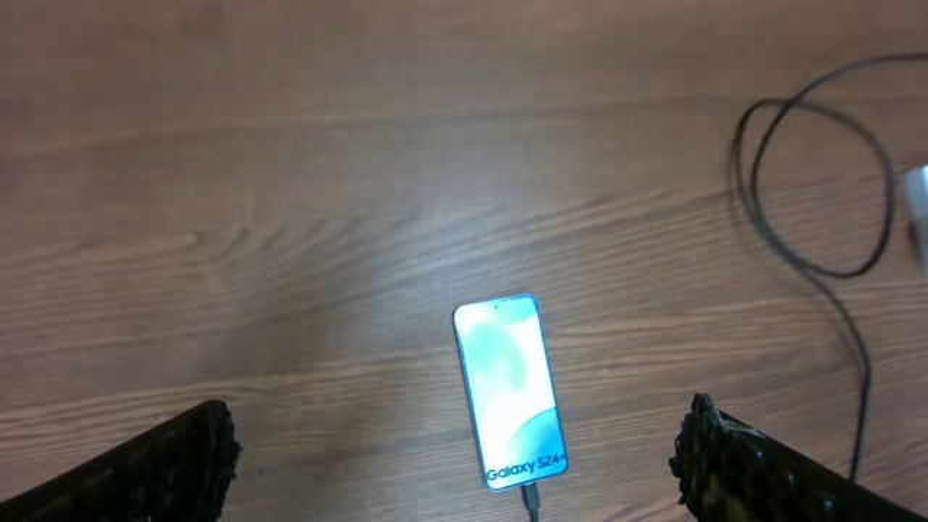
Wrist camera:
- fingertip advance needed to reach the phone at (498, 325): 10.8 inches
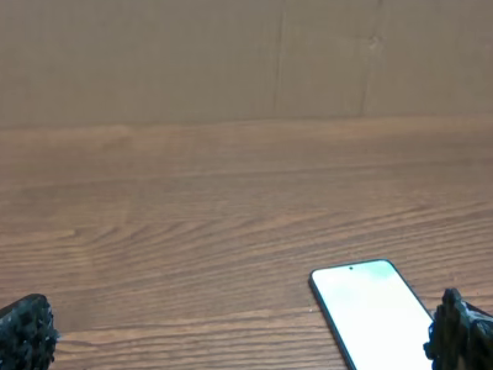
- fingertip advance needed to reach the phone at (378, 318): 5.8 inches
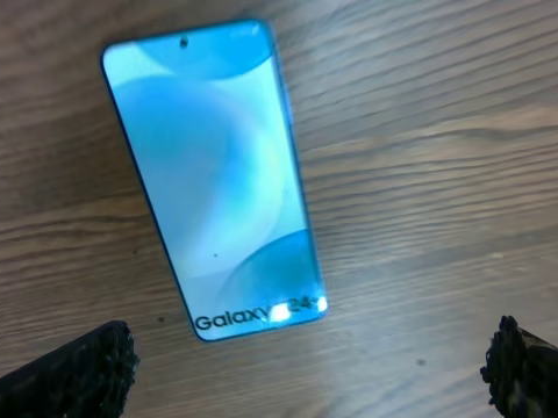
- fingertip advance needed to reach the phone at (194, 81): 4.0 inches
